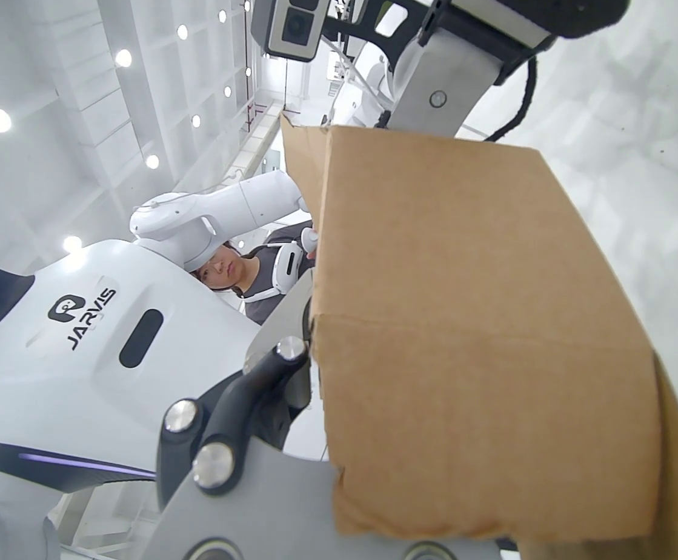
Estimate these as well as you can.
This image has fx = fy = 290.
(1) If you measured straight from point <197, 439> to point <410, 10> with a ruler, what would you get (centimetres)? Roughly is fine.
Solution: approx. 25 cm
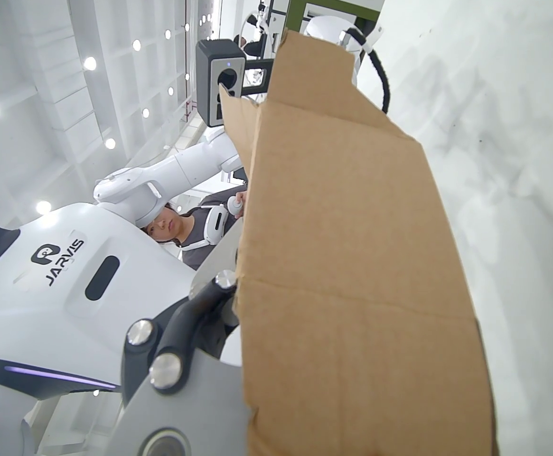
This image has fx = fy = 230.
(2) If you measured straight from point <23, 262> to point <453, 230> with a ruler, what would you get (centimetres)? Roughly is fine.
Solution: approx. 52 cm
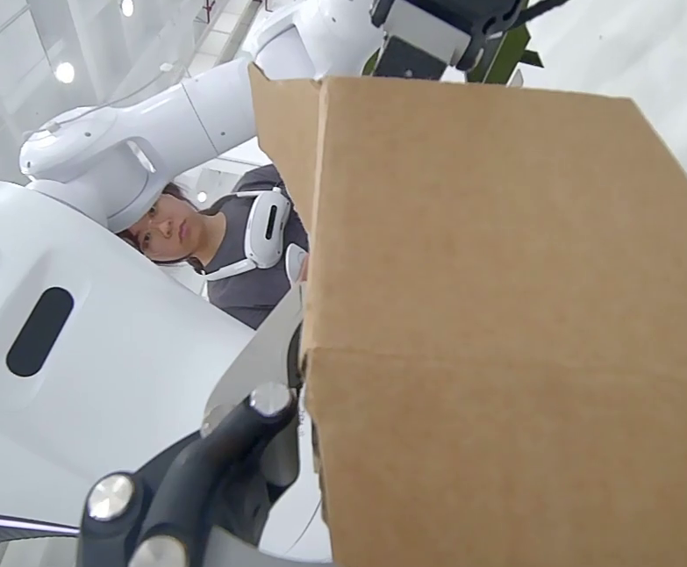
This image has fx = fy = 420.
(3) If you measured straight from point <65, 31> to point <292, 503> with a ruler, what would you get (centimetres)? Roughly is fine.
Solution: approx. 580 cm
